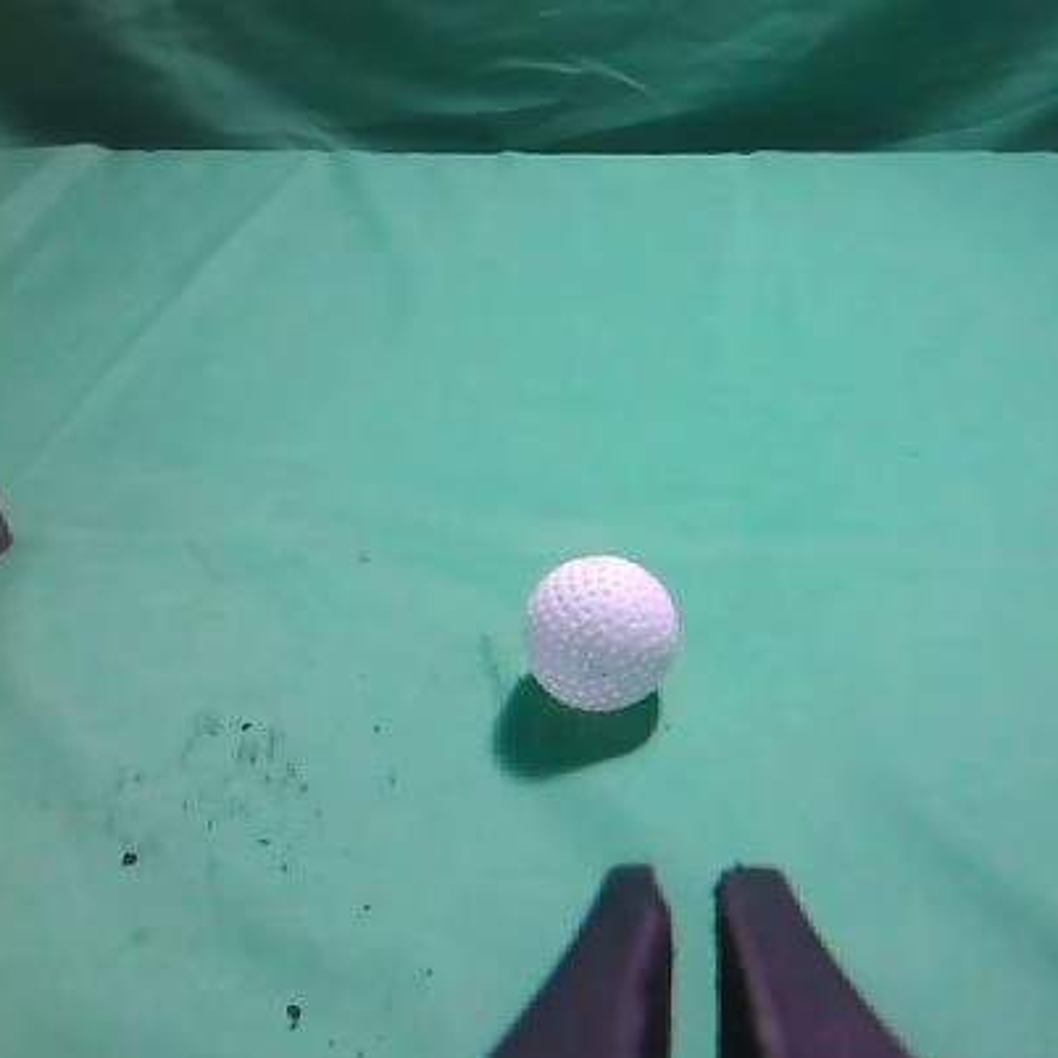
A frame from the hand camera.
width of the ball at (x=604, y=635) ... 4.0 centimetres
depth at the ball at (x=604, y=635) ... 31.9 centimetres
